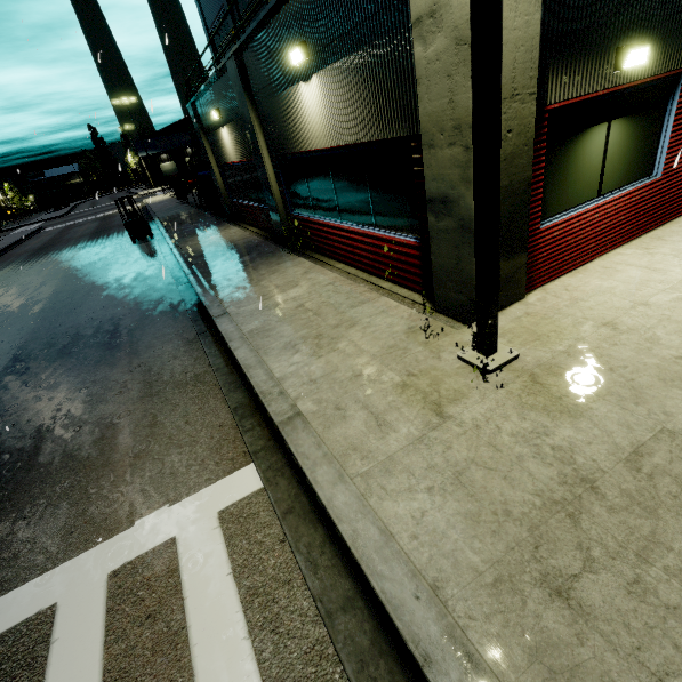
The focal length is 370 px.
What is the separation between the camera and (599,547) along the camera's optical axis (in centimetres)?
249

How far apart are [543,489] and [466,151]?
370cm

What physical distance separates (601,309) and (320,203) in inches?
260

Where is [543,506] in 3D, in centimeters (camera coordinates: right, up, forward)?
(157, -129, 281)

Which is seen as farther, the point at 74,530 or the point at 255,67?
the point at 255,67

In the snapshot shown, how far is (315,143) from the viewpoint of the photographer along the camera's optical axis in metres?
7.91

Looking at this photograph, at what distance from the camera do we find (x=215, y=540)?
3.44m

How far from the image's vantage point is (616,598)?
2.23 m

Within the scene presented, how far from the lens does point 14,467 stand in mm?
5047

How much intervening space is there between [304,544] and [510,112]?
5.04 meters

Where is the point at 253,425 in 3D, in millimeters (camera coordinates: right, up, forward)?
(-1124, -1087, 4657)

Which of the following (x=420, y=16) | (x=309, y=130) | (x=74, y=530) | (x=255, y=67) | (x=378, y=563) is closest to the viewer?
(x=378, y=563)

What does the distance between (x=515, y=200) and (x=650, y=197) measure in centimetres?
382

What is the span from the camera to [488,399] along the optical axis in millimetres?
3924

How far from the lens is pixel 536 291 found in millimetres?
5707

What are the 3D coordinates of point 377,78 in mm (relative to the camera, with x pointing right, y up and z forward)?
(540, 3872, 5459)

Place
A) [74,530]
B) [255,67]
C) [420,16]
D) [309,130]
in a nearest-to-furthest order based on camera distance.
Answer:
[74,530], [420,16], [309,130], [255,67]

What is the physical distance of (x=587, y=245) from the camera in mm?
6218

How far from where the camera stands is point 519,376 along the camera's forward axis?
4.13 meters

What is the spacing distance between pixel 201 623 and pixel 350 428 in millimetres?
2069

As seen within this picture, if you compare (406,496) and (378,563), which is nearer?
(378,563)

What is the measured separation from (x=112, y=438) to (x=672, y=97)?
10.1 metres

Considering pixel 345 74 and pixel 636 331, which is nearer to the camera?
pixel 636 331
